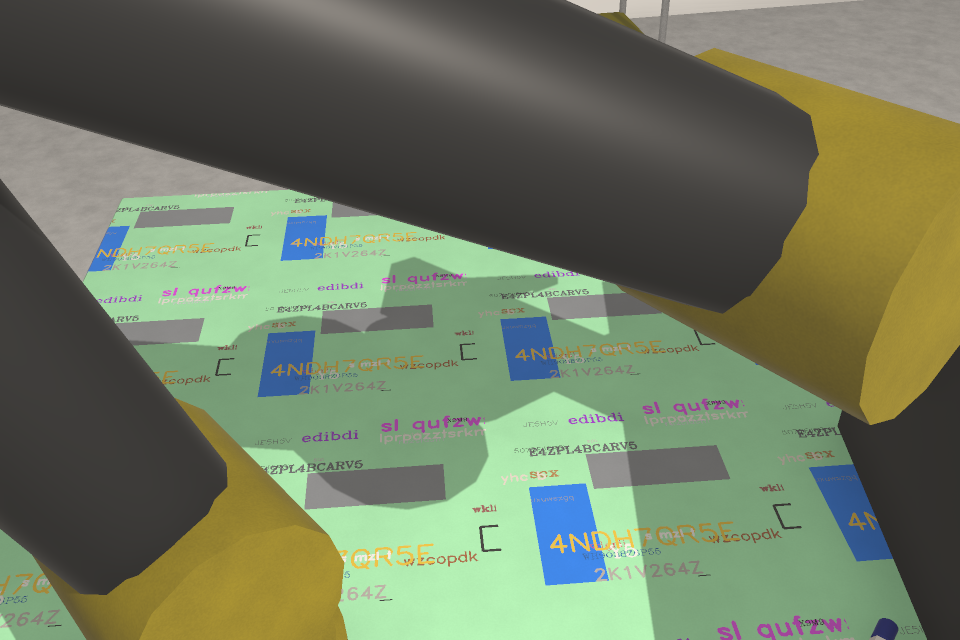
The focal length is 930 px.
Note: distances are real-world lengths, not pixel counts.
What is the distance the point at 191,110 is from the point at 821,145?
0.498 feet

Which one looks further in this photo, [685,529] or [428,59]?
[685,529]

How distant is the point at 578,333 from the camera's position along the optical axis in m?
0.600

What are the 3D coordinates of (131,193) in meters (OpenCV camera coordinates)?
(-0.950, -0.345, 2.539)

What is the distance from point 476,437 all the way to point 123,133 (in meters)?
0.360

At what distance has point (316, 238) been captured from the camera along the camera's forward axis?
701 millimetres

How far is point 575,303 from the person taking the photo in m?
0.627

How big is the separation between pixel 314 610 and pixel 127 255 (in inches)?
17.02

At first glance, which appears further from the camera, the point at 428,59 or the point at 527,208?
the point at 527,208

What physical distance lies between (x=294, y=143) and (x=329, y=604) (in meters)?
0.205

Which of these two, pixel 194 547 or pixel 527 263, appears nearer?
pixel 194 547

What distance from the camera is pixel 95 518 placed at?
267mm

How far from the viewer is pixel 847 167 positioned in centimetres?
22.8

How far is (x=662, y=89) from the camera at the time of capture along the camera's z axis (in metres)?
0.212

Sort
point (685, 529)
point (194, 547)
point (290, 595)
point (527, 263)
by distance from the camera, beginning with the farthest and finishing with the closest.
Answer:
1. point (527, 263)
2. point (685, 529)
3. point (290, 595)
4. point (194, 547)

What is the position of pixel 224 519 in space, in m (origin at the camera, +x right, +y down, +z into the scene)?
(-0.082, 0.064, 0.298)

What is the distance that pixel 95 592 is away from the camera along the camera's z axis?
295 mm

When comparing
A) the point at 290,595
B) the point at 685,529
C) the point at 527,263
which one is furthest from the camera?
the point at 527,263

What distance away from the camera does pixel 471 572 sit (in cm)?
44.8

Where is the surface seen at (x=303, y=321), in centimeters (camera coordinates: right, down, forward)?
(-11.7, 0.1, 61.5)

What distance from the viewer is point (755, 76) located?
260mm

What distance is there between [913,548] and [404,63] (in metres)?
0.360

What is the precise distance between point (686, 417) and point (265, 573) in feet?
0.976
